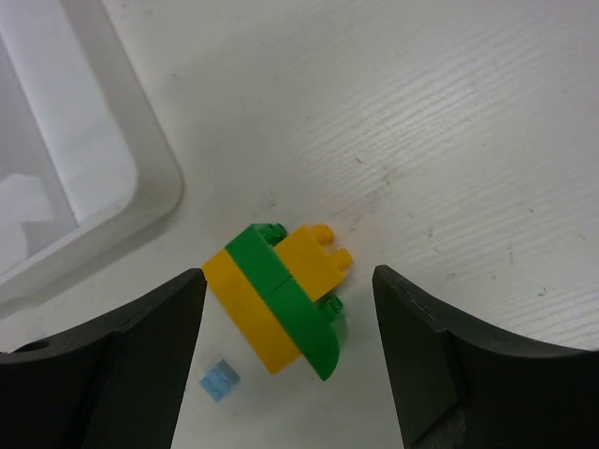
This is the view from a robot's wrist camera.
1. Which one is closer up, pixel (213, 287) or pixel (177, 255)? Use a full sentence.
Measured from the camera, the closer of pixel (213, 287) and pixel (177, 255) is pixel (213, 287).
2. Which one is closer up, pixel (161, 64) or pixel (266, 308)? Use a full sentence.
Measured from the camera, the closer of pixel (161, 64) and pixel (266, 308) is pixel (266, 308).
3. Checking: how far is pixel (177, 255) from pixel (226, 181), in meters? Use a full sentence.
The distance of pixel (177, 255) from pixel (226, 181) is about 0.054 m.
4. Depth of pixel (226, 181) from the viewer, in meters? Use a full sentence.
Looking through the camera, pixel (226, 181) is about 0.215 m away.
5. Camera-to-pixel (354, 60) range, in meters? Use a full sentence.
The depth of pixel (354, 60) is 0.198 m.
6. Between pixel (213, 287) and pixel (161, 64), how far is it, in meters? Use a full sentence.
Measured point to point, pixel (161, 64) and pixel (213, 287) are 0.141 m apart.
